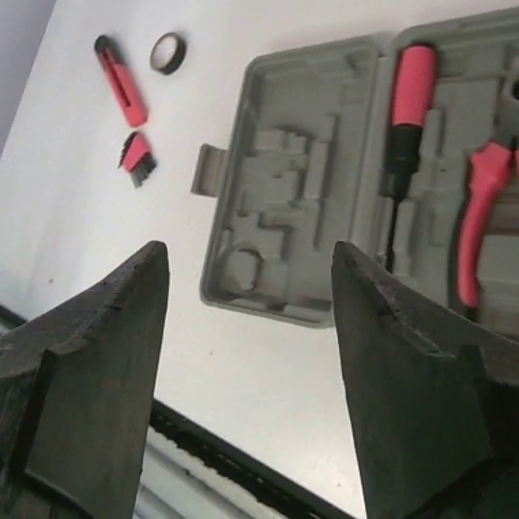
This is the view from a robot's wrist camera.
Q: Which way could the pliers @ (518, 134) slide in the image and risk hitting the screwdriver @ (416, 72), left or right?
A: Left
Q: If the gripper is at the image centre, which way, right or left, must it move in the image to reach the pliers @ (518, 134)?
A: Right
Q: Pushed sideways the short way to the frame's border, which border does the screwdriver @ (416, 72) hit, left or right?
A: Right
